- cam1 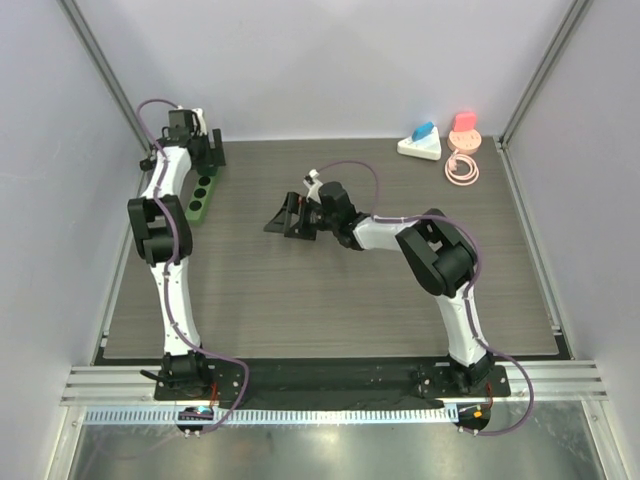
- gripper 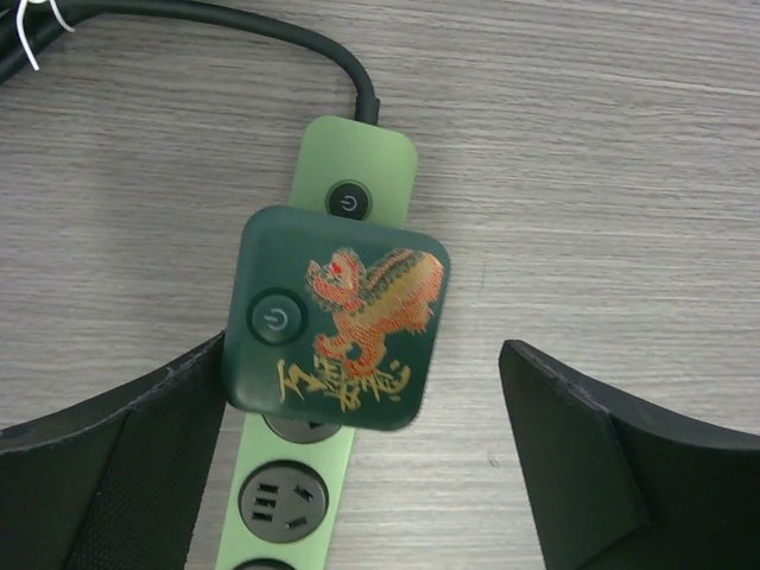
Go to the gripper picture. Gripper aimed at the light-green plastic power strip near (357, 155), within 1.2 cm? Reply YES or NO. NO
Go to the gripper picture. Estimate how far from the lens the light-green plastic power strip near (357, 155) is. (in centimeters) about 17.1 cm
